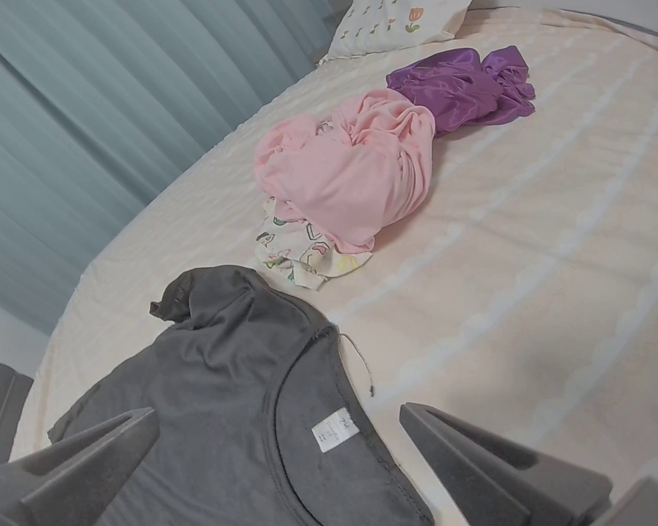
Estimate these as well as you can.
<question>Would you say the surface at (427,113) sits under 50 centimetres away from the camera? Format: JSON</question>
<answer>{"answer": true}</answer>
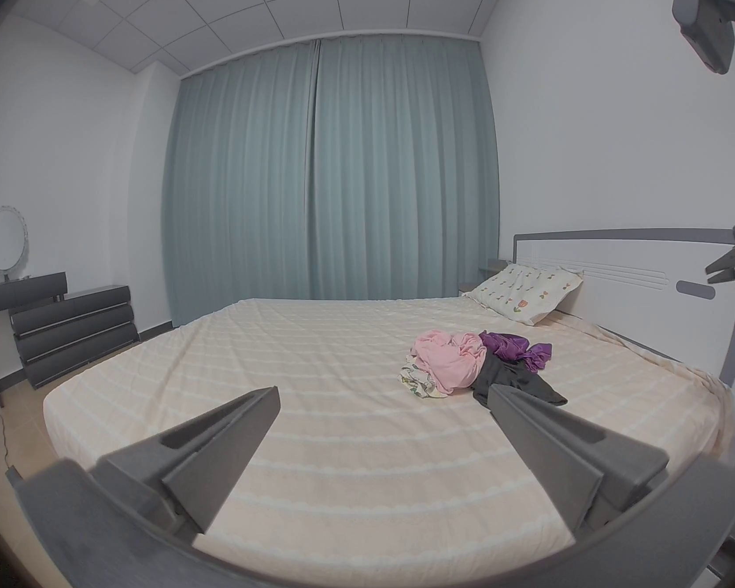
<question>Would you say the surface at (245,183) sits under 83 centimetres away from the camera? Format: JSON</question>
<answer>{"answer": false}</answer>
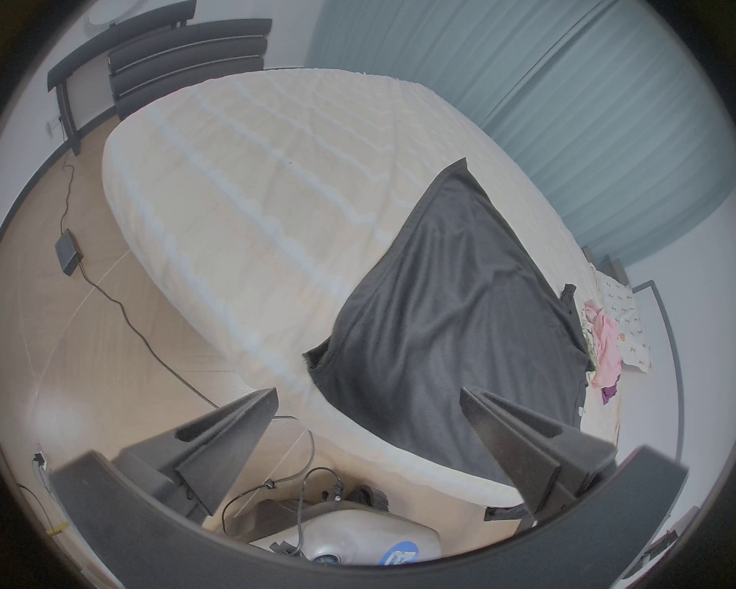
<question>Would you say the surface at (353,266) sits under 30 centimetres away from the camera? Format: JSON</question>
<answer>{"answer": true}</answer>
